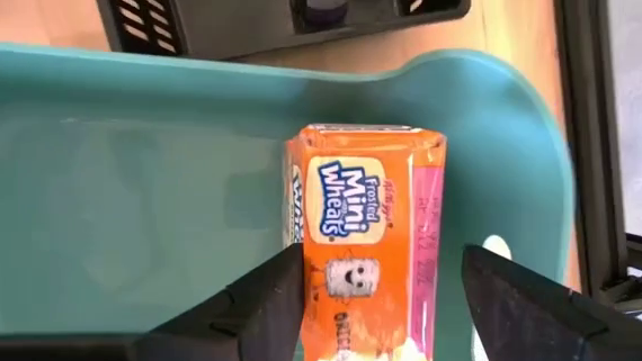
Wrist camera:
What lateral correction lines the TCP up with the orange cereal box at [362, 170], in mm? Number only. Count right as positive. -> -8
